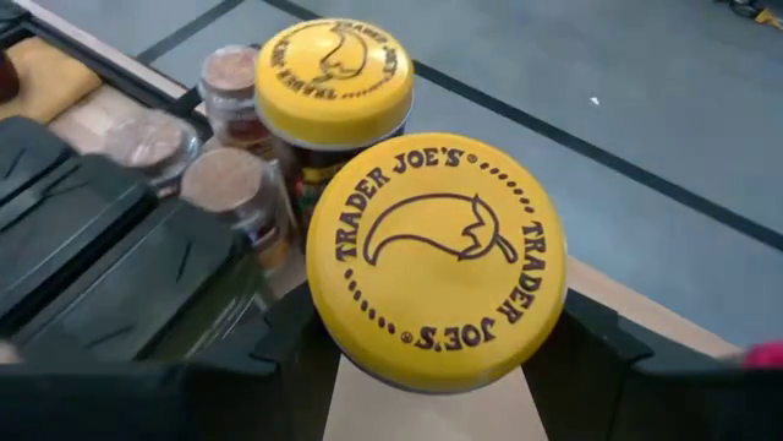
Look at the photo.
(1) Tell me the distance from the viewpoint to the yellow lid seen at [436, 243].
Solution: That's 7.3 cm.
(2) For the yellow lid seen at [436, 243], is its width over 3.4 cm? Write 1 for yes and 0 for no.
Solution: 1
